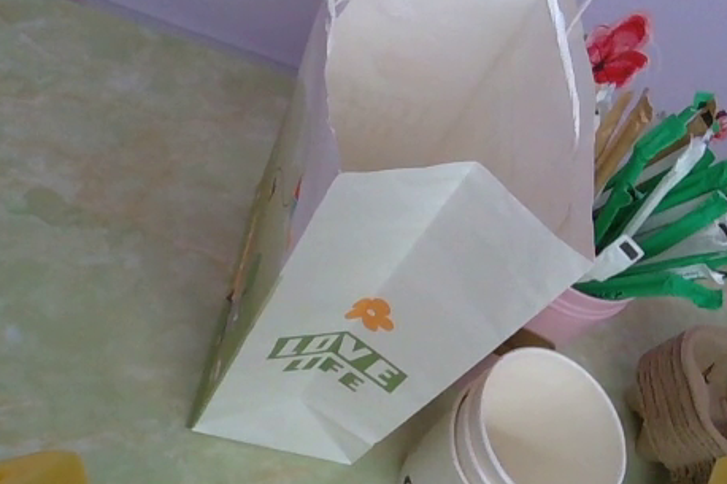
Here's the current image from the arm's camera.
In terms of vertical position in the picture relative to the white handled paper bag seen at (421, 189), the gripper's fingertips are further down.
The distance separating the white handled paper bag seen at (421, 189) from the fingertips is 0.13 m.
